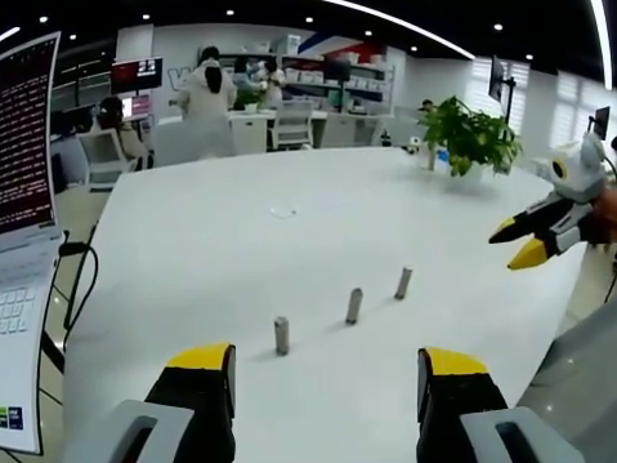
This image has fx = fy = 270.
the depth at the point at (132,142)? Estimated at 1.967 m.
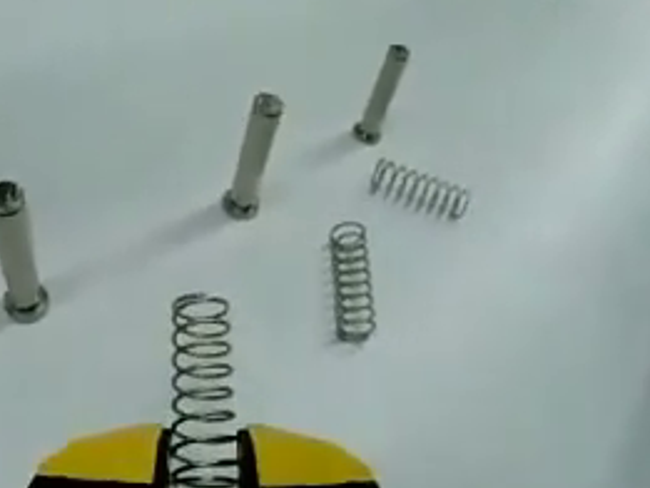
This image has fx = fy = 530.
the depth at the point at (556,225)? Estimated at 0.302 m.
